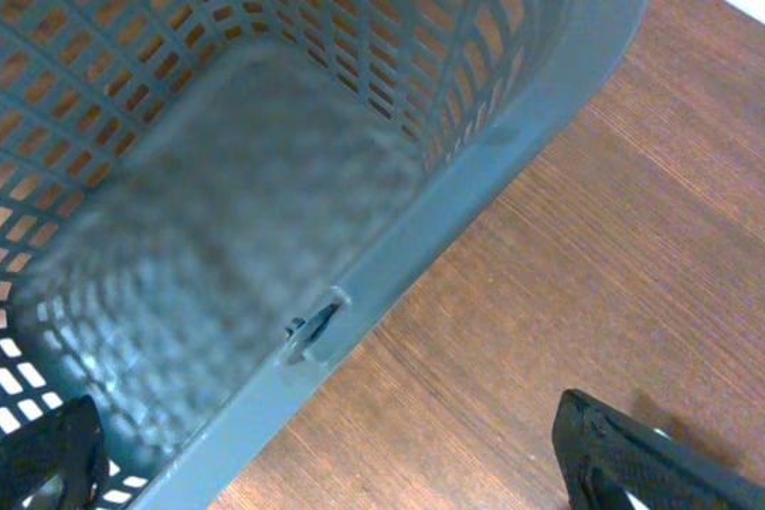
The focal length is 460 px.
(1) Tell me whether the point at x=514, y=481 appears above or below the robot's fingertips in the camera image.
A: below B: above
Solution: A
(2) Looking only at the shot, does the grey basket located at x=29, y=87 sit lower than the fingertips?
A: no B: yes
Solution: A
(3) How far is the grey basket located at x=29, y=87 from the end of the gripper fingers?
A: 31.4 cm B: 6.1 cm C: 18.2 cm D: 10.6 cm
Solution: A
